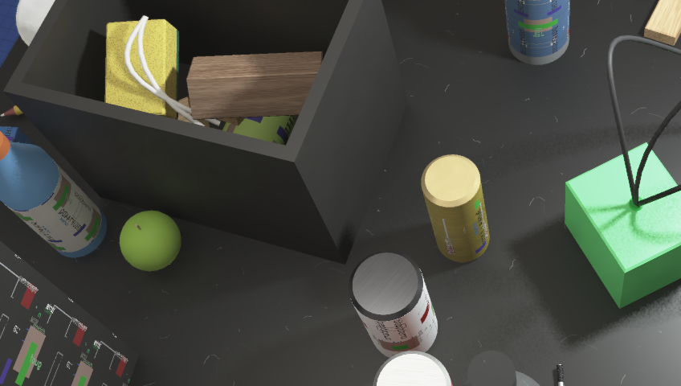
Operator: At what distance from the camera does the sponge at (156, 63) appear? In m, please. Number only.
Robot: 0.960
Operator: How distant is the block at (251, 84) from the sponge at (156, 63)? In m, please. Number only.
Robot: 0.104
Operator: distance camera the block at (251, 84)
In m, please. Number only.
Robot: 0.927
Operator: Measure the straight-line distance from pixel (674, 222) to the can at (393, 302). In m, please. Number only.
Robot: 0.256
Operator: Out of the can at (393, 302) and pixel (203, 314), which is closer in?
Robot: can at (393, 302)
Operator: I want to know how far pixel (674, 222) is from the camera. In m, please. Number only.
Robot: 0.859
